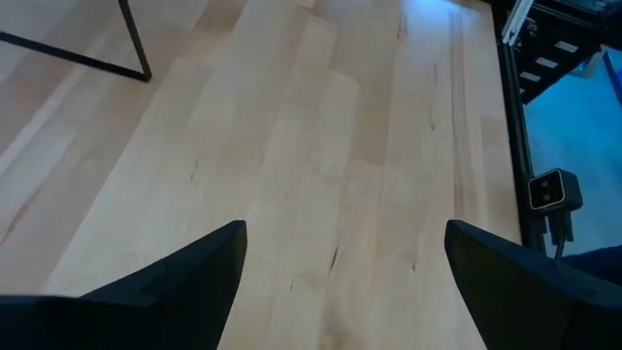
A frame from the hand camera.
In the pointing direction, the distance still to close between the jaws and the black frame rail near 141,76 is 0.283 metres.
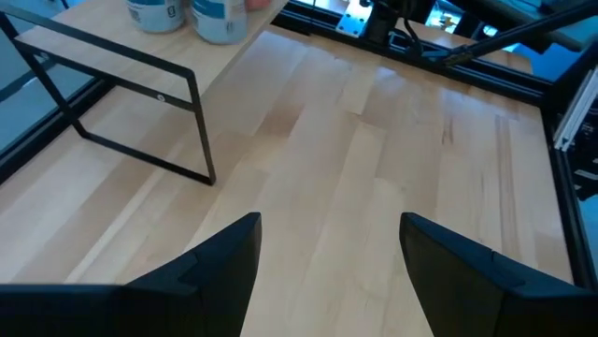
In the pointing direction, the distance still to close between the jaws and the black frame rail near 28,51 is 0.226 metres.
